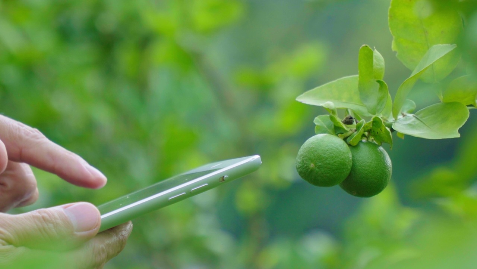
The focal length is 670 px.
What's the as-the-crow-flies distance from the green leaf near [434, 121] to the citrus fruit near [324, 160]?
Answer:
approx. 7.9cm
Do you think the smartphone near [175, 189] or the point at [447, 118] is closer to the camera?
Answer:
the point at [447, 118]
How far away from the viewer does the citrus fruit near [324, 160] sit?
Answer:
approx. 45.8cm
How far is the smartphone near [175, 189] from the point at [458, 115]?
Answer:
approx. 23.2cm
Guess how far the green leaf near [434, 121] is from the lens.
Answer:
approx. 45.3cm
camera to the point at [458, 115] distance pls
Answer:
approx. 44.0cm
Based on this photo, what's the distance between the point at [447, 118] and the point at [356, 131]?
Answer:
approx. 6.7cm
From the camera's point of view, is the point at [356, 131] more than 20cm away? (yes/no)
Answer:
yes
